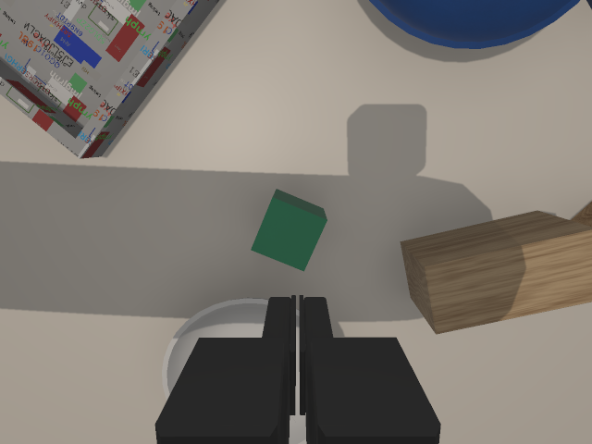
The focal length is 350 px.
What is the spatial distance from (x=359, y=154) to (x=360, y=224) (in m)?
0.04

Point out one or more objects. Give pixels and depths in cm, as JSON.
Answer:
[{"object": "block", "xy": [499, 270], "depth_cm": 17.1}, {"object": "cube", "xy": [289, 230], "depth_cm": 18.2}]

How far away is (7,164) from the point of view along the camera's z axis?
0.21 metres

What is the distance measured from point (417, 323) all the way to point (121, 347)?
0.644ft

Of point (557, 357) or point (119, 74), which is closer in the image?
point (119, 74)

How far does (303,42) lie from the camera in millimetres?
189

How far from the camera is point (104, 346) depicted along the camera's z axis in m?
0.23

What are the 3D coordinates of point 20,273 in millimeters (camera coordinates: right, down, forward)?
(-175, 33, 222)

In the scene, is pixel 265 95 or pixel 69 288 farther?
pixel 69 288

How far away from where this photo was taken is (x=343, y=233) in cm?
21.3

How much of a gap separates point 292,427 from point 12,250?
21.0 centimetres

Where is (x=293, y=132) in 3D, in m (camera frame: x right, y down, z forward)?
(-0.001, -0.051, 0.200)

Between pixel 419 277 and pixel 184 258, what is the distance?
0.14m

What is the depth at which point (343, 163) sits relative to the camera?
20.3cm

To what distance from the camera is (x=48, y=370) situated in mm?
238

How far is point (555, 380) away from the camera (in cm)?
23.6

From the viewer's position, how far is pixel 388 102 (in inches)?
7.69

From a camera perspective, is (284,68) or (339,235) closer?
(284,68)
